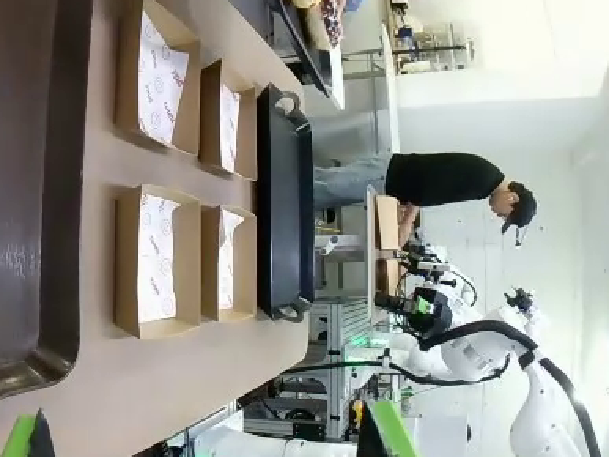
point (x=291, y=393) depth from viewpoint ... 8ft
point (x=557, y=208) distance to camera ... 13ft
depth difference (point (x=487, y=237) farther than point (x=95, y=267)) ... 12ft
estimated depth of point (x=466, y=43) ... 13ft
